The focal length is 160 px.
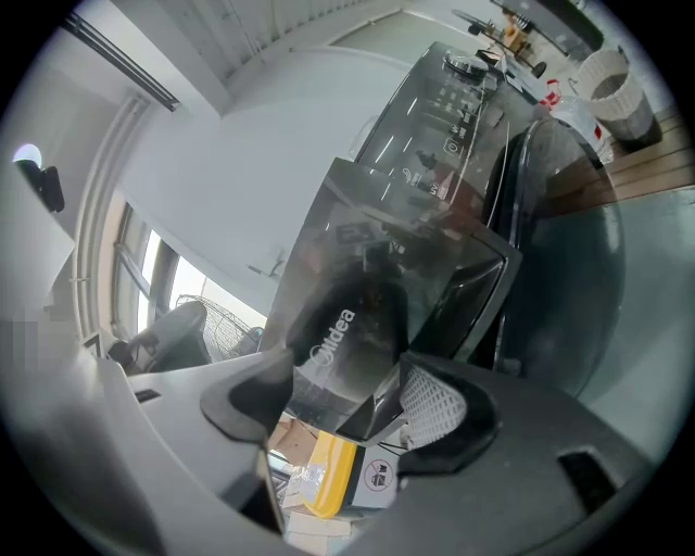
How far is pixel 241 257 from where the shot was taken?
918mm

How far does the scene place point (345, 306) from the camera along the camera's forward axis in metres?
0.084

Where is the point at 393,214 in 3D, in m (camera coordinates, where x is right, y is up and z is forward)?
(0.023, 0.029, 0.076)

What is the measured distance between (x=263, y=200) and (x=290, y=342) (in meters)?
1.053

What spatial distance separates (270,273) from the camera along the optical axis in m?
0.897

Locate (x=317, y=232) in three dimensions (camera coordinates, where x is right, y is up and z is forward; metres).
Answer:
(-0.015, 0.021, 0.083)

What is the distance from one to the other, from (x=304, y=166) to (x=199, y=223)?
859mm

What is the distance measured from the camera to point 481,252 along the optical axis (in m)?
0.071

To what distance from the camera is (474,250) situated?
7.1 cm

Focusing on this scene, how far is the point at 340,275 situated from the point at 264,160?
1214 millimetres

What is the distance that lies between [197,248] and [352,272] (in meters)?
1.383

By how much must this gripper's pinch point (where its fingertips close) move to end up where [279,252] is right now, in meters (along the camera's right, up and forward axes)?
(-0.375, 0.177, 0.798)

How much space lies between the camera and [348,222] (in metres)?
0.079

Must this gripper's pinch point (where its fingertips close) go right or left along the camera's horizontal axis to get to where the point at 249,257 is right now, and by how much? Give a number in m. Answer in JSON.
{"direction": "left", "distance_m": 0.582}

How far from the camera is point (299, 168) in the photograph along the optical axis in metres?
0.877

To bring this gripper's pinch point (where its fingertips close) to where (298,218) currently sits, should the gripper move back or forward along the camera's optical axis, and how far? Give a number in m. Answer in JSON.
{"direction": "forward", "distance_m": 0.786}

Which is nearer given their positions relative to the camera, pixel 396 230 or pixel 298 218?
pixel 396 230

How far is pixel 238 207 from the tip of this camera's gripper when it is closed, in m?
1.155

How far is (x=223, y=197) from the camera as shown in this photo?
0.906m

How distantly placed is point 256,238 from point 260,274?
21.8 cm

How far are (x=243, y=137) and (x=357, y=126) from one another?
0.830 meters

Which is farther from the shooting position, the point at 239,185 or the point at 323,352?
the point at 239,185

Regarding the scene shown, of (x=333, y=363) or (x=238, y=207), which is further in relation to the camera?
(x=238, y=207)

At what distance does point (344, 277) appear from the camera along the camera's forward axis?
0.083 meters

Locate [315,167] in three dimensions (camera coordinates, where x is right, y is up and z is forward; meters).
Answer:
(-0.181, 0.635, 0.873)
